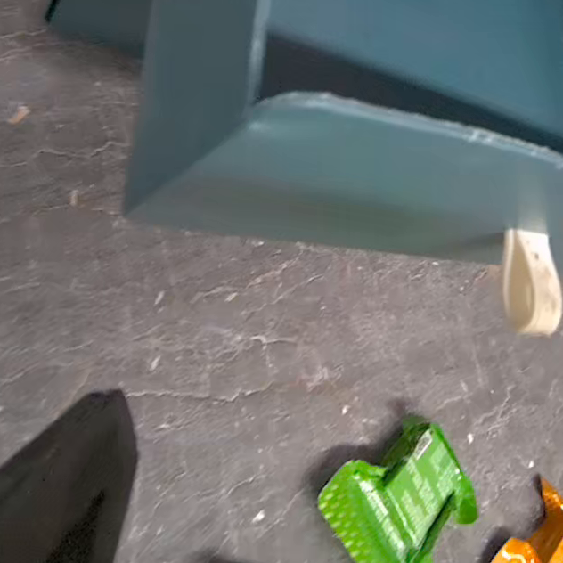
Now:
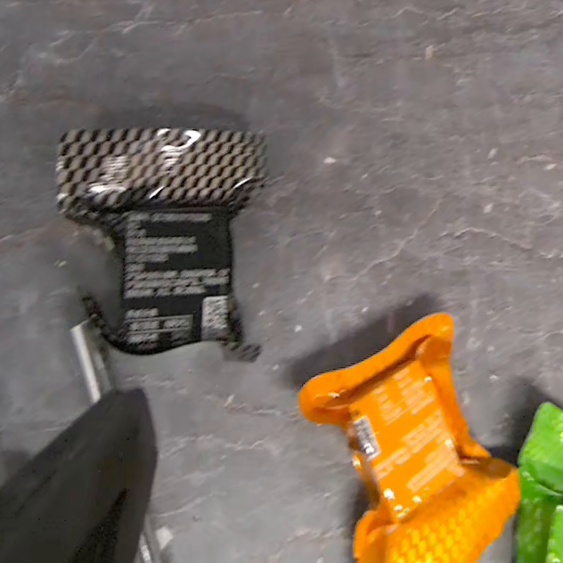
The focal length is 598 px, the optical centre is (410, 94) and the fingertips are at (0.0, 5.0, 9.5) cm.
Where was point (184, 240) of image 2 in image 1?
out of view
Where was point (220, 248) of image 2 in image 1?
out of view
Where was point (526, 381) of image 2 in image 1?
[206, 554]
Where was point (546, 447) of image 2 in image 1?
out of view
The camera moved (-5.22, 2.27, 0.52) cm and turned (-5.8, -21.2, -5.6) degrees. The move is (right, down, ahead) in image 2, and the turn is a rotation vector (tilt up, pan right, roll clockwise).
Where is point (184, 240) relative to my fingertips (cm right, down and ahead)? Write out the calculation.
Match in image 1: out of view, so can't triangulate
Estimated depth: about 20.6 cm
Right of the camera: about -7.8 cm
Down from the camera: about 4.7 cm
Offset = (right, down, depth) - fingertips = (-7.8, 4.7, 20.6) - (0.0, 5.0, 9.5) = (-7.8, -0.3, 11.1) cm
Between the fingers? no
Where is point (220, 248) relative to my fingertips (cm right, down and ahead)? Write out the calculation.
Match in image 1: out of view, so can't triangulate
Estimated depth: about 21.0 cm
Right of the camera: about -6.7 cm
Down from the camera: about 5.1 cm
Offset = (right, down, depth) - fingertips = (-6.7, 5.1, 21.0) - (0.0, 5.0, 9.5) = (-6.7, 0.1, 11.5) cm
Between the fingers? no
